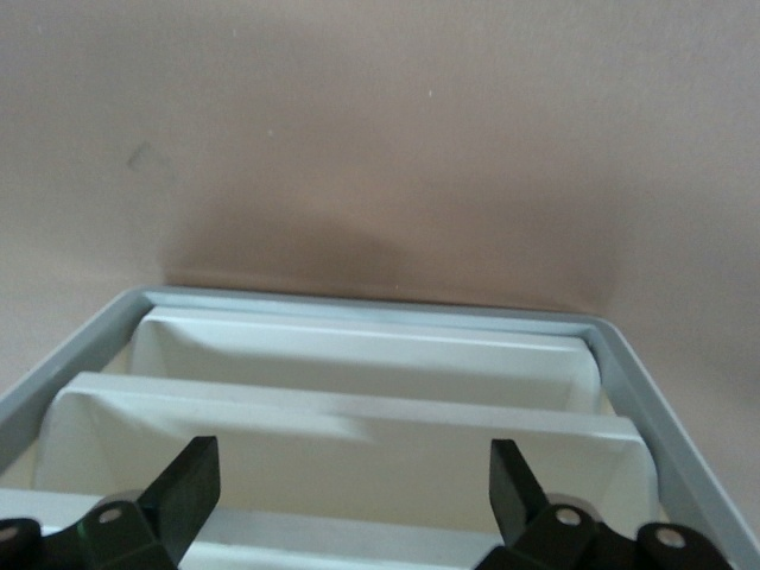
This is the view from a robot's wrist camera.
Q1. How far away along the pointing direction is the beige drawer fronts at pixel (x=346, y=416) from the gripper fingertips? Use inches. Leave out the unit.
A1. 1.2

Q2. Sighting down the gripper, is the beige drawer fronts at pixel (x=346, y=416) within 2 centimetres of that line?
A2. yes

